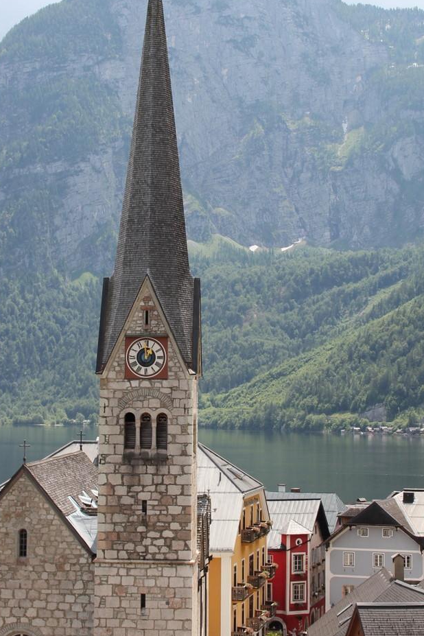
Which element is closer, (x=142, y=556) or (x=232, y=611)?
(x=142, y=556)

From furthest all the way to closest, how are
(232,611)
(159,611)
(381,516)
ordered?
(381,516)
(232,611)
(159,611)

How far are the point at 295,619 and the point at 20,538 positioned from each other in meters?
38.6

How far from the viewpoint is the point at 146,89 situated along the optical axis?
34.1m

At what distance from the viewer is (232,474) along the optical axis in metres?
60.3

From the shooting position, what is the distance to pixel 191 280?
110 feet

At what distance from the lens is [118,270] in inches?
1307

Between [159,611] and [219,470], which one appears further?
[219,470]

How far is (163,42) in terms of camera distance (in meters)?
34.6

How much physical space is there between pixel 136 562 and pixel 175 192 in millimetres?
10758

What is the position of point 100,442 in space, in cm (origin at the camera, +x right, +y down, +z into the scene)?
(-306, 341, 3175)

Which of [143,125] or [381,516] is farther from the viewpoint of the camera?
[381,516]

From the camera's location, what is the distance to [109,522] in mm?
31516

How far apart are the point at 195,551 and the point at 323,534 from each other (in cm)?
4388

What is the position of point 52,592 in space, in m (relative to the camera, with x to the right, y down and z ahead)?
(-4.37, 7.51, 31.74)

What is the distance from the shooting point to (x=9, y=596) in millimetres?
31781

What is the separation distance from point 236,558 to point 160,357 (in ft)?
82.9

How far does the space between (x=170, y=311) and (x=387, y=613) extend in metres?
11.7

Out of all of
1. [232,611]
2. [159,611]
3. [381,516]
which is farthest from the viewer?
[381,516]

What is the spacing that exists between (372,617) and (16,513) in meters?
11.5

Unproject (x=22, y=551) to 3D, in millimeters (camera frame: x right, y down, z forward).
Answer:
(-5223, 6422, 31908)

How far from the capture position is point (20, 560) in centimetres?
3180

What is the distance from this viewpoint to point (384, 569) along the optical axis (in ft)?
197
